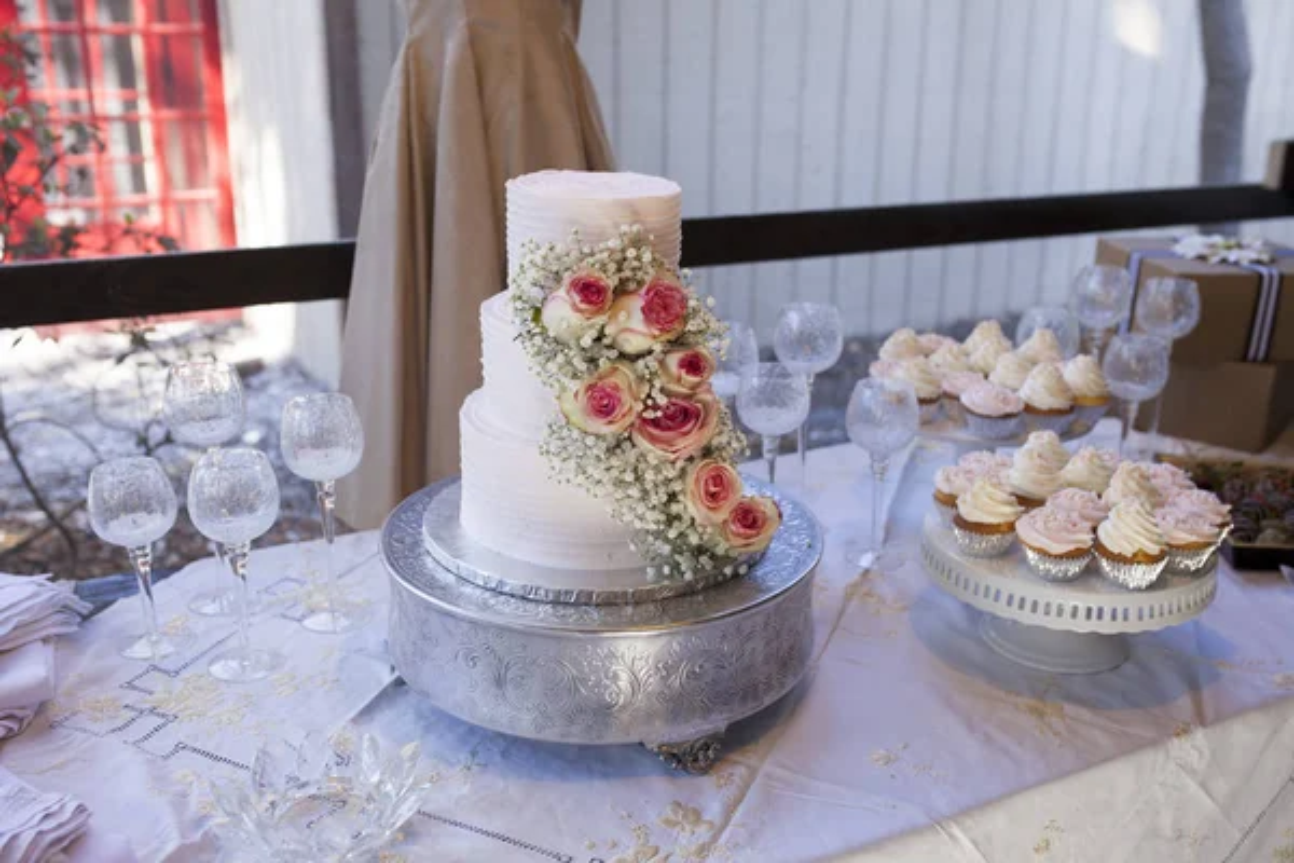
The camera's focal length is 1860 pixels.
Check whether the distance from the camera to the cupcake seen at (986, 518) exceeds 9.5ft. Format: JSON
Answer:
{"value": false}
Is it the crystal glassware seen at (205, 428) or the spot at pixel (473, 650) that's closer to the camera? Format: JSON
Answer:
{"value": "spot at pixel (473, 650)"}
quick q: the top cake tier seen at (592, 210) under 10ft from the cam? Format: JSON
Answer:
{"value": true}
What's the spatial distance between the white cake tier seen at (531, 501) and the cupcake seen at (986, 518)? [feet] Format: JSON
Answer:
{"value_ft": 1.4}
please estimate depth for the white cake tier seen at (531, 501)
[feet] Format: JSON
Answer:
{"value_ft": 5.2}
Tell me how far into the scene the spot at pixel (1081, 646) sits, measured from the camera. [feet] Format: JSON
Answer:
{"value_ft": 5.7}
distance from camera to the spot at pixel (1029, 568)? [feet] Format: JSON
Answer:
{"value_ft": 5.6}
